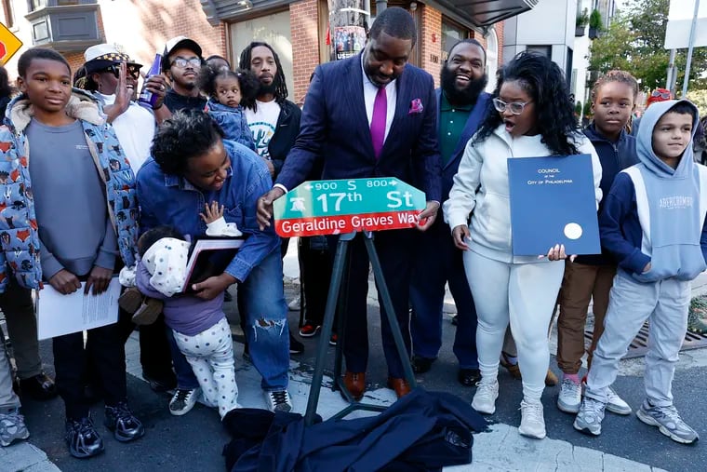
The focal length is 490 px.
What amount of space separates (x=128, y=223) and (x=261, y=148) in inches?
47.1

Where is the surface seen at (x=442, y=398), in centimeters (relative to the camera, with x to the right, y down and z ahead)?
(47, 87, 259)

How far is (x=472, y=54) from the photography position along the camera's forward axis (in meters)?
3.05

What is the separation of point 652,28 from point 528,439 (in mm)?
20890

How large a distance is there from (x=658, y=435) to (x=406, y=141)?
2.02 meters

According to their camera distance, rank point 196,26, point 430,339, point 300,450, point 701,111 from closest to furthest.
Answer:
point 300,450, point 430,339, point 196,26, point 701,111

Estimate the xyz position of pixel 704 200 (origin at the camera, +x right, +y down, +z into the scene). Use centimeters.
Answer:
(176, -18, 244)

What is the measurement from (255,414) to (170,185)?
1232 mm

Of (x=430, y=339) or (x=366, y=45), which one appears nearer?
(x=366, y=45)

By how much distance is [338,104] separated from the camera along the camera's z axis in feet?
8.21

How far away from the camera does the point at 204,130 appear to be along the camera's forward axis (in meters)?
2.26

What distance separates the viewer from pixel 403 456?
7.30 feet

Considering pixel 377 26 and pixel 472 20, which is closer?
pixel 377 26

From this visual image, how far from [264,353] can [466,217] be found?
4.43 feet

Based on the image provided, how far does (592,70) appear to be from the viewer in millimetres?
20125

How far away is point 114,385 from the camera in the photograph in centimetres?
258

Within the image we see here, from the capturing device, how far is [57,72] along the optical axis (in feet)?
7.51

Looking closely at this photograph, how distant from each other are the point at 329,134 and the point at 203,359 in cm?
139

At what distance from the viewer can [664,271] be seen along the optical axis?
238cm

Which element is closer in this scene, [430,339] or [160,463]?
[160,463]

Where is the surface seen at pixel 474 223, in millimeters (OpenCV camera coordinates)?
(649, -65, 2609)

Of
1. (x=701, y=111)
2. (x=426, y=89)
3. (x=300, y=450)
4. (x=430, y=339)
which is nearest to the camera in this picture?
(x=300, y=450)

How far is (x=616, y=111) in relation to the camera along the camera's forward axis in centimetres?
262
